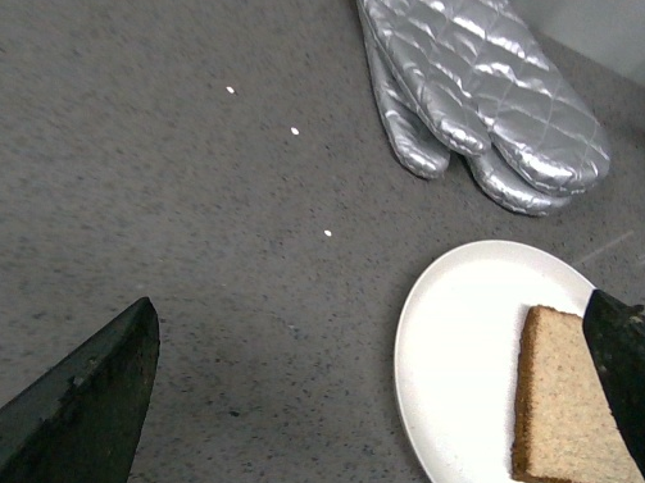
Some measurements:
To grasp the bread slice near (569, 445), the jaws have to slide right.
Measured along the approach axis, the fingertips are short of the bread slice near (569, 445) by 11 centimetres.
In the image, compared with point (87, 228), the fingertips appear lower.
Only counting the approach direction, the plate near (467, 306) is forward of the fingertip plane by 19 centimetres.
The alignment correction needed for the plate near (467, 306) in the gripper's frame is 9 centimetres right and 16 centimetres down.
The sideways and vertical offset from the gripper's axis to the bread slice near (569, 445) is 14 centimetres right and 20 centimetres down.
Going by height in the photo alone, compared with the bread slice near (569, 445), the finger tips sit higher.
